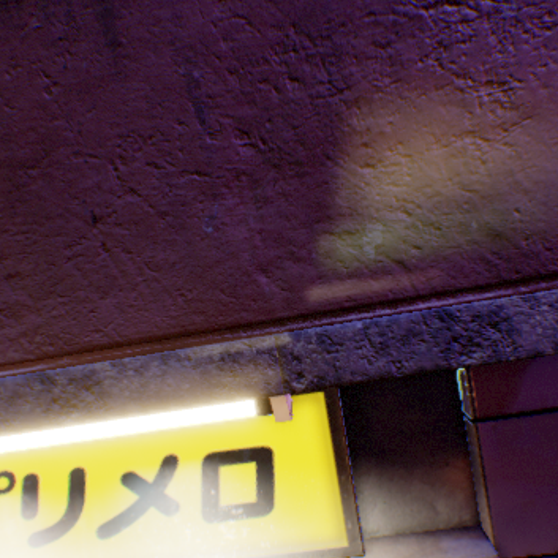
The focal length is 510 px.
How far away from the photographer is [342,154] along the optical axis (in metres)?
1.20

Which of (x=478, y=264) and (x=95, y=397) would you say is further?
(x=95, y=397)

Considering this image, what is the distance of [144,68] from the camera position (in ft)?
4.17

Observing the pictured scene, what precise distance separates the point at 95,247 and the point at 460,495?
6.10ft

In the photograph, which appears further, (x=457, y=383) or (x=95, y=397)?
(x=457, y=383)

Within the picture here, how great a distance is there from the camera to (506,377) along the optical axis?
6.56 feet

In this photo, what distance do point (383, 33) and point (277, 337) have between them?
2.44ft

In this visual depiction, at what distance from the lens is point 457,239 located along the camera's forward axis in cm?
116

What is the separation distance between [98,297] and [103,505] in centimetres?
136

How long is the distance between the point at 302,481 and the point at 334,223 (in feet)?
4.34

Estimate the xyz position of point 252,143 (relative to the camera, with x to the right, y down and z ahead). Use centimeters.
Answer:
(-6, -32, 123)

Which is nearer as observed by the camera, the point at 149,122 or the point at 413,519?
the point at 149,122

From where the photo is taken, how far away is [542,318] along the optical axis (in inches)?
45.1

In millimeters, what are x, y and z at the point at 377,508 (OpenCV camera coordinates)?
(447, 1042, 2197)

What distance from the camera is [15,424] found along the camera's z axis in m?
1.30

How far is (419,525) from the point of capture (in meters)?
2.17

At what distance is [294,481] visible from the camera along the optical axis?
2.08 m

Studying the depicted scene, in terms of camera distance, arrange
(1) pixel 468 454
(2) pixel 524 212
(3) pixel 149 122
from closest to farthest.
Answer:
(2) pixel 524 212 < (3) pixel 149 122 < (1) pixel 468 454

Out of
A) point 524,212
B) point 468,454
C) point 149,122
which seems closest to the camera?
point 524,212

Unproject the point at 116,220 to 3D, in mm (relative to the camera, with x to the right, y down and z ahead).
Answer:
(-393, -137, 1262)

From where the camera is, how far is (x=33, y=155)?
1297 millimetres

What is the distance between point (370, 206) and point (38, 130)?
0.83 metres

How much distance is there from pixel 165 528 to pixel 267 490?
0.49 m
